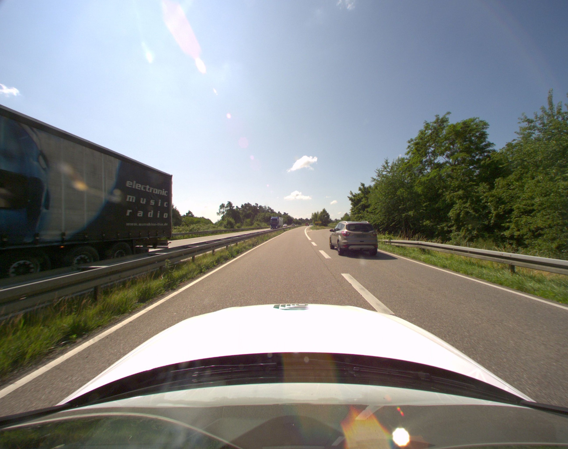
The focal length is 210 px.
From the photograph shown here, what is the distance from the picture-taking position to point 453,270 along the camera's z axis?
687cm

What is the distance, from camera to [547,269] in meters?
4.80

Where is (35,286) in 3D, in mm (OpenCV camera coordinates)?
(-4164, 1035, 3500)

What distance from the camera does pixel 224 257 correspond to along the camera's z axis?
9.46 metres

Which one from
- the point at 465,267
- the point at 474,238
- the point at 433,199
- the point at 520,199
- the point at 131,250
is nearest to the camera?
the point at 465,267

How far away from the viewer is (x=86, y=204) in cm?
607

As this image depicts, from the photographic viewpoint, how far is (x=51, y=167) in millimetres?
5207

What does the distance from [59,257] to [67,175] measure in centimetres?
210

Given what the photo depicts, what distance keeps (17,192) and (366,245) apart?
33.8ft

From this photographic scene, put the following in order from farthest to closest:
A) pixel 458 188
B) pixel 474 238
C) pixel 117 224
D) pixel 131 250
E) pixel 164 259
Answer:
pixel 458 188
pixel 474 238
pixel 131 250
pixel 117 224
pixel 164 259

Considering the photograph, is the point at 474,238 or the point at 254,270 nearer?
the point at 254,270

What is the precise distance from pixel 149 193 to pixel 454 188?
73.9 feet

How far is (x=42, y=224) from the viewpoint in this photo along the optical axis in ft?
16.4

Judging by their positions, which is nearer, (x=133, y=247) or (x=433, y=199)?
(x=133, y=247)

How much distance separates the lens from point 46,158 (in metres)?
5.07

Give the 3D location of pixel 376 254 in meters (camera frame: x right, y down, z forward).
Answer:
(4.08, 1.44, 9.82)

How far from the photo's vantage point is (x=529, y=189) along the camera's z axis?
11897 millimetres

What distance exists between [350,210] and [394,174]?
10.6 meters

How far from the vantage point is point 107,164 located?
6.77m

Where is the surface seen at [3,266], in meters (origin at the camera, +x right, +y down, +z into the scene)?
(-5.84, 0.89, 4.37)

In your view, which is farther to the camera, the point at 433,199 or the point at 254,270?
the point at 433,199

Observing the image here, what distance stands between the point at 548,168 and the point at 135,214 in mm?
21618

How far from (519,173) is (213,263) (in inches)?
910
